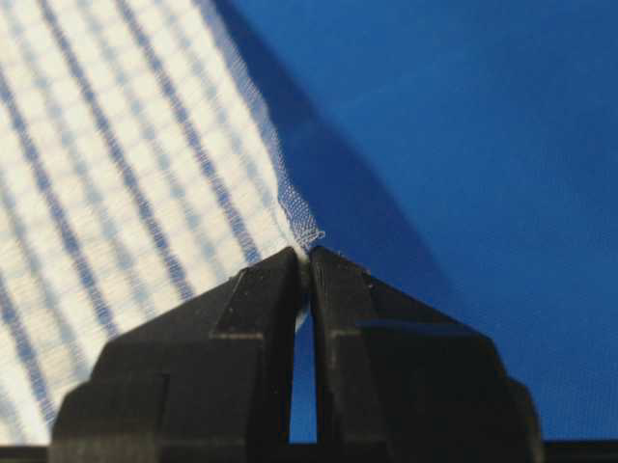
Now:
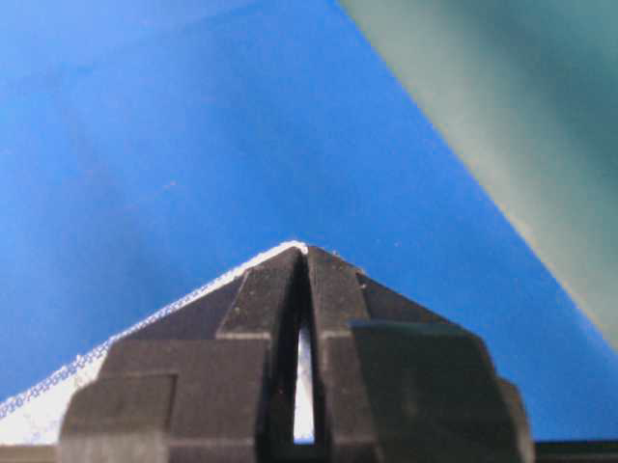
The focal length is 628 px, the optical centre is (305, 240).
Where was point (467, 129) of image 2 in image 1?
out of view
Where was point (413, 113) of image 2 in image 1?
out of view
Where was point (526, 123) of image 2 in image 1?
out of view
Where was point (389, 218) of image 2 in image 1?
out of view
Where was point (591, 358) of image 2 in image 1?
out of view
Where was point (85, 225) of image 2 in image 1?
out of view
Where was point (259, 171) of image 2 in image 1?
out of view
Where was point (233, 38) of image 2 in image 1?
out of view
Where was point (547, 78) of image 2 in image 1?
out of view
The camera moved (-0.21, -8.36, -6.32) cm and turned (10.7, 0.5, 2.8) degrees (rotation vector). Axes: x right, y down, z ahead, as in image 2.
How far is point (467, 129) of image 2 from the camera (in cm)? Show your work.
In image 1: out of view, so can't triangulate
Estimated depth: about 37.7 cm
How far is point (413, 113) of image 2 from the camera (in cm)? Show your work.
In image 1: out of view, so can't triangulate
Estimated depth: about 38.6 cm
